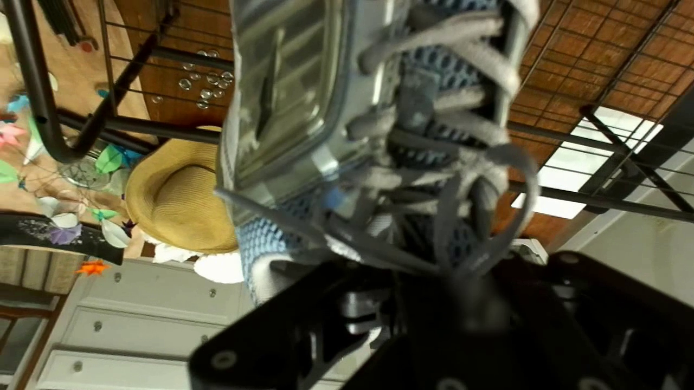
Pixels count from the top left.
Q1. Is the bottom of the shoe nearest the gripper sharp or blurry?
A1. Blurry

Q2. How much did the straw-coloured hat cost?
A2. Can't tell from the photo

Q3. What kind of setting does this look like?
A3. It looks like an indoor room with white drawers, wooden surfaces and black metal wire shelving.

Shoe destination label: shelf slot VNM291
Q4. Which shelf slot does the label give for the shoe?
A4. The label gives shelf slot VNM291.

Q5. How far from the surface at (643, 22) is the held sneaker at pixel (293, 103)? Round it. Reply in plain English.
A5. The direct distance between the held sneaker at pixel (293, 103) and the surface at (643, 22) works out to 0.8 metres.

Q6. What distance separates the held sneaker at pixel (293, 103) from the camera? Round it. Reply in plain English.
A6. The camera sees the held sneaker at pixel (293, 103) at a depth of 0.1 metres.

